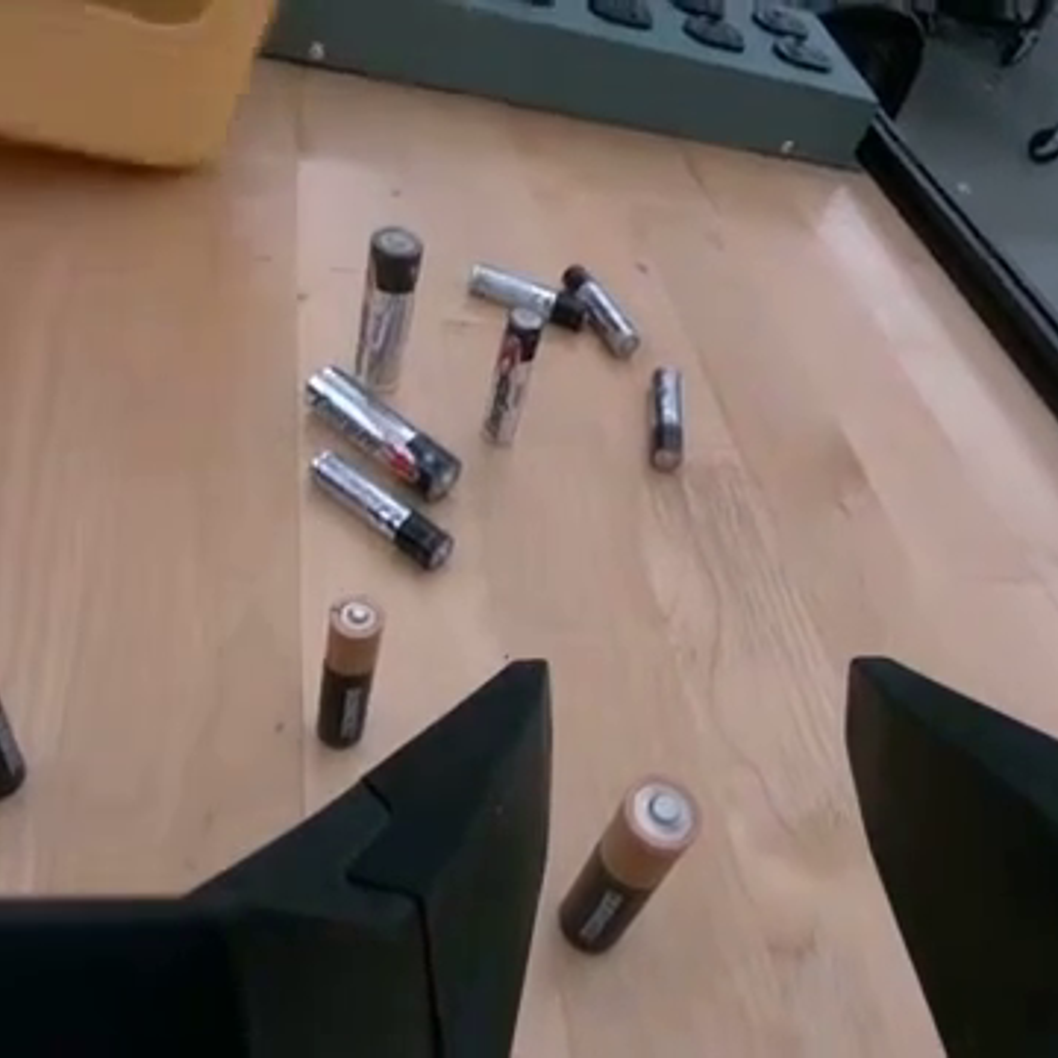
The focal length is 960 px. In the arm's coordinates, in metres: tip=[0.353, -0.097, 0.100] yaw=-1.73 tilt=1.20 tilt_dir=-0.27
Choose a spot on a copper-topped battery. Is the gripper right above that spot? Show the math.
Copper-topped battery: pixel (627, 862)
Going straight down, the gripper lands at: (512, 1033)
Offset right in the image ≈ 0.012 m
Offset up in the image ≈ 0.016 m
Image right, in the arm's axes = (cos(yaw), sin(yaw)) = (cos(-1.73), sin(-1.73)) = (-0.159, -0.987)
Image up, in the arm's axes = (-sin(yaw), cos(yaw)) = (0.987, -0.159)
Move = offset right · image right + offset up · image up = 0.012 · (-0.159, -0.987) + 0.016 · (0.987, -0.159) = (0.014, -0.014) m
New position = tip + move = (0.353, -0.097) + (0.014, -0.014) = (0.367, -0.111) m
Length of the move = √(0.014² + (-0.014)²) = 0.01980 m
Lined up (within 0.02 m)? 0.01980 < 0.02, so yes
